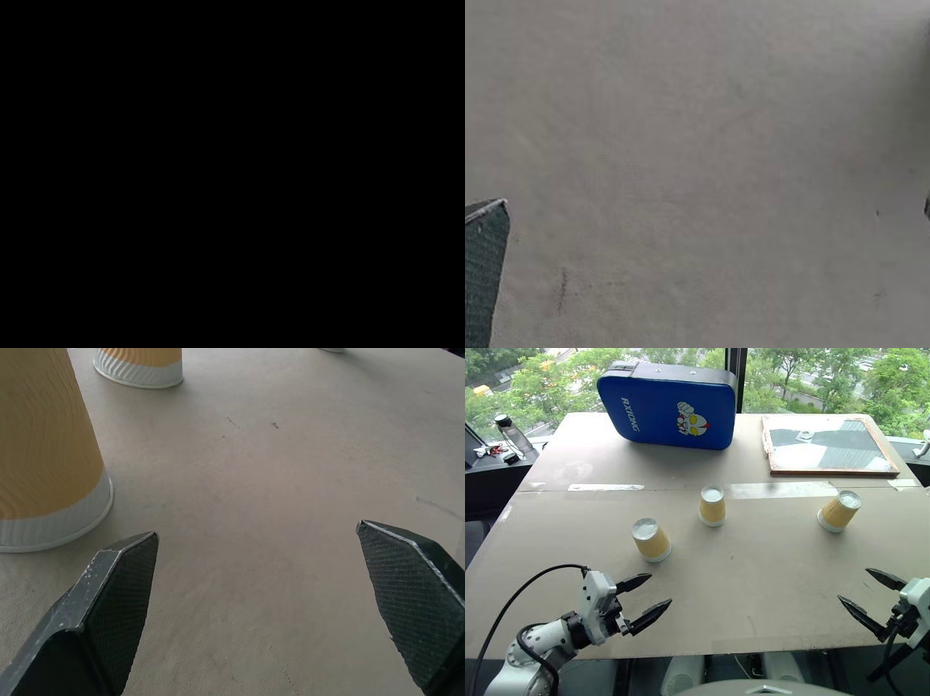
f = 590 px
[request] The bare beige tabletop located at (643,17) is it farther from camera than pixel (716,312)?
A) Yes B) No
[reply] A
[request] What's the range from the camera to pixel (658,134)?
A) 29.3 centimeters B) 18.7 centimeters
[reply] B
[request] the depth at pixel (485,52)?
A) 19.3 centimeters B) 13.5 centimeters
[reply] A
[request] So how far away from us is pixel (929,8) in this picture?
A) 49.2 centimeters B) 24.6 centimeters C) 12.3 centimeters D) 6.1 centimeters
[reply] B
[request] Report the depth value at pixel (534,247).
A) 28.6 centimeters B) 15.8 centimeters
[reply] B
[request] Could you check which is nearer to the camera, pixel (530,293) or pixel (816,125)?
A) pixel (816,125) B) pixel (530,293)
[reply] B
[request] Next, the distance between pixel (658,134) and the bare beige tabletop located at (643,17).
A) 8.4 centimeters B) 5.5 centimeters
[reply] B
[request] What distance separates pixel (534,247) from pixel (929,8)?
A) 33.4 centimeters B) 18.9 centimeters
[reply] B
